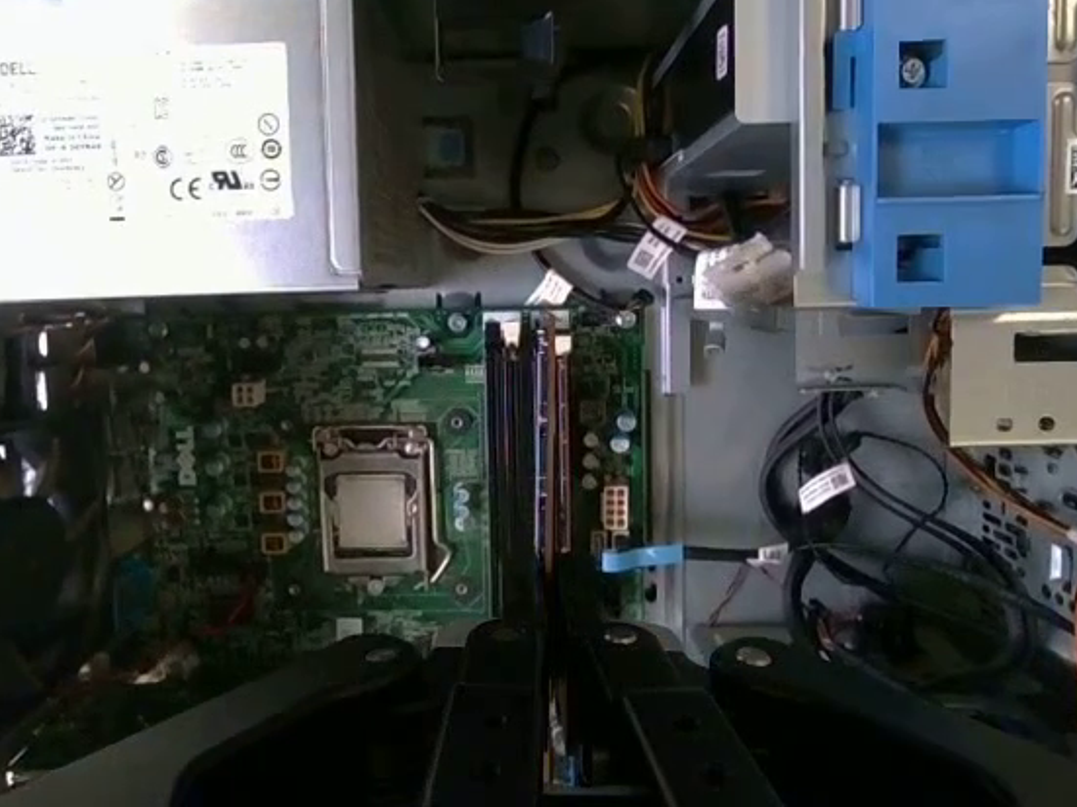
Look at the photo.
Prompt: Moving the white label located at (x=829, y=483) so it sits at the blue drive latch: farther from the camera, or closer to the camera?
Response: closer

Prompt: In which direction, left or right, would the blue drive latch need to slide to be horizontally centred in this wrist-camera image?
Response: left

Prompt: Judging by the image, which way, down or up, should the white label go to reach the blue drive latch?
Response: up

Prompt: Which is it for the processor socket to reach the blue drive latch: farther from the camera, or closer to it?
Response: closer

